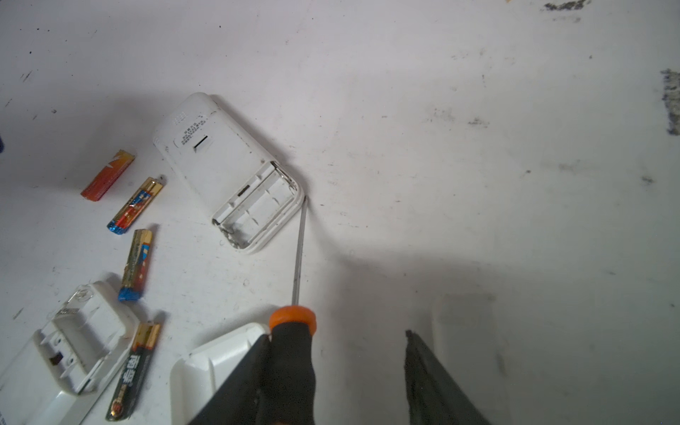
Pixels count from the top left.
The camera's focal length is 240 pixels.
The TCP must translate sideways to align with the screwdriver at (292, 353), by 1.3 centimetres left.
